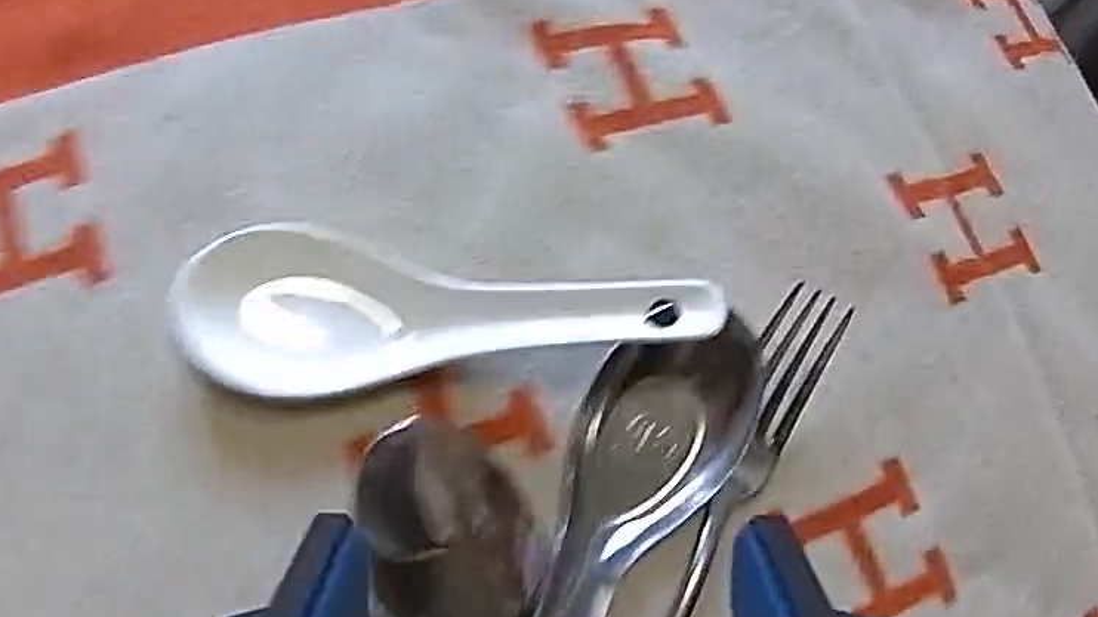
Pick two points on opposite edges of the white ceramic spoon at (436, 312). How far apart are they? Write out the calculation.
Real span ≈ 12.9 cm
Endpoints: (169, 312), (725, 312)
Span in the image = 725 − 169 = 556 px
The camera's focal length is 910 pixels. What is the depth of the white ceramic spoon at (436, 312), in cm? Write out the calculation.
Distance from the camera = focal length × real span ÷ span in the image = 910 × 12.9 ÷ 556 = 21.1 cm
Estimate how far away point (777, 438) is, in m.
0.226
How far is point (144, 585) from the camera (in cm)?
18.4
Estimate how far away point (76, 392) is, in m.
0.194
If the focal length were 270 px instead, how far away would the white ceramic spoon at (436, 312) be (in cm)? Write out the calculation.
Distance from the camera = focal length × real span ÷ span in the image = 270 × 12.9 ÷ 556 = 6.3 cm
